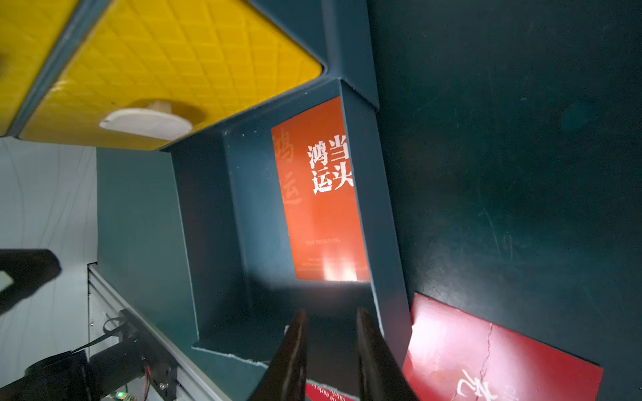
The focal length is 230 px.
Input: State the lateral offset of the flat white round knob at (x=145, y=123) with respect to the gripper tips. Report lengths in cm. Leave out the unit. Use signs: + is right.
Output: -9.5
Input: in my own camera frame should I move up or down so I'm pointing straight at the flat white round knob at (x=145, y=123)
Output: up
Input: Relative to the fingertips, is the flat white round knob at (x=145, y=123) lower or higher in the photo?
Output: higher
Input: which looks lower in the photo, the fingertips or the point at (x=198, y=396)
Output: the point at (x=198, y=396)
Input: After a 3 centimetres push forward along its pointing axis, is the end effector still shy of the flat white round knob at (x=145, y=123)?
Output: yes
